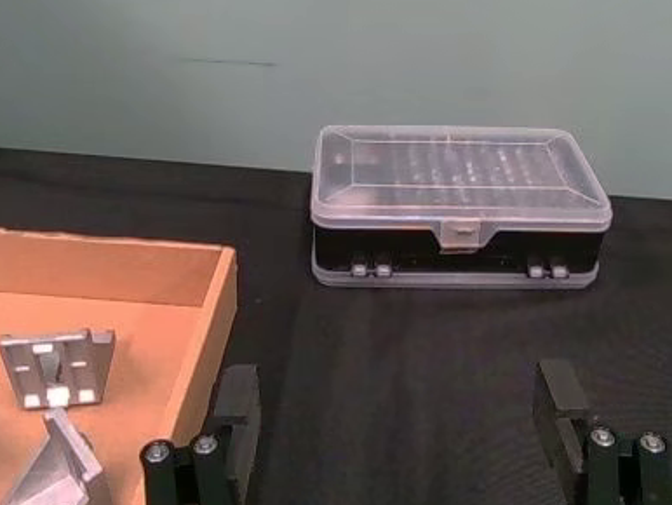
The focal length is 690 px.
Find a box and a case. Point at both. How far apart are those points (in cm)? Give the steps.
Box: pixel (25, 262), depth ≈ 34.6 cm
Case: pixel (460, 204), depth ≈ 35.6 cm
Gap across the image ≈ 22.4 cm
Depth gap = 35.6 - 34.6 = 1.0 cm
Distance = sqrt(gap across the image^2 + depth gap^2) = sqrt(22.4^2 + 1.0^2) = 22.4 cm
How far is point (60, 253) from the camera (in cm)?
34.3
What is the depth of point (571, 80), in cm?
69.2
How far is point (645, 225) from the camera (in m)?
0.42
